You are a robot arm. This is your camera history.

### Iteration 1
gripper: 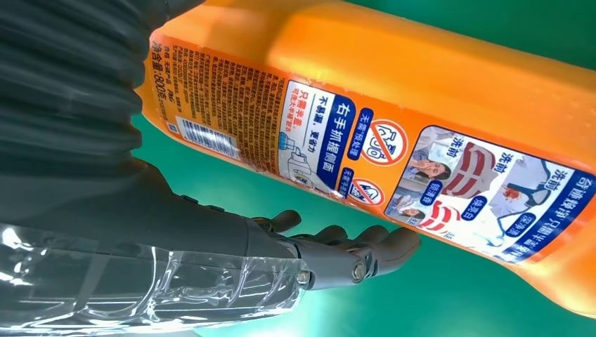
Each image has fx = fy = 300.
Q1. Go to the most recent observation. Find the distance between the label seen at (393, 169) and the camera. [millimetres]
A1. 109 mm or so.

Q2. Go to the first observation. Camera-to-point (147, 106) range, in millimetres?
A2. Roughly 150 mm from the viewpoint.


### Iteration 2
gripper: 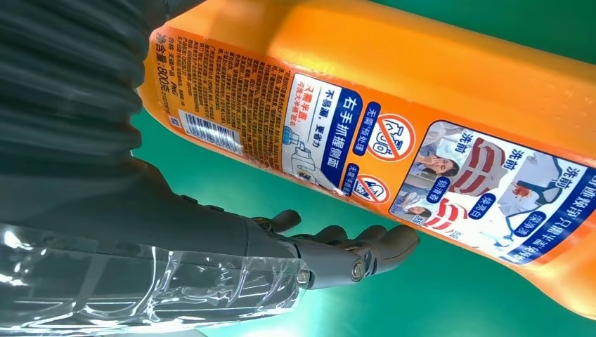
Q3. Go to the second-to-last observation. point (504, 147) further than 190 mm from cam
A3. no

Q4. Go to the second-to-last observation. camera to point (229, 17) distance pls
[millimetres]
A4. Maybe 112 mm.

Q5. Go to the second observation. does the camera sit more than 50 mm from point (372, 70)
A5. yes

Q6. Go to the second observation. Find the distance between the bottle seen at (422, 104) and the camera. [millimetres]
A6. The depth is 95 mm.

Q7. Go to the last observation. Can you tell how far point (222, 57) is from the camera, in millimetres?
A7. 115 mm from the camera.

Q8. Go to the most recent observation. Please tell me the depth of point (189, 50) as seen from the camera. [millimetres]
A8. Depth: 119 mm.

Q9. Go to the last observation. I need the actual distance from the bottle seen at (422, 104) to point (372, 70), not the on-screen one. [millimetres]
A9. About 20 mm.

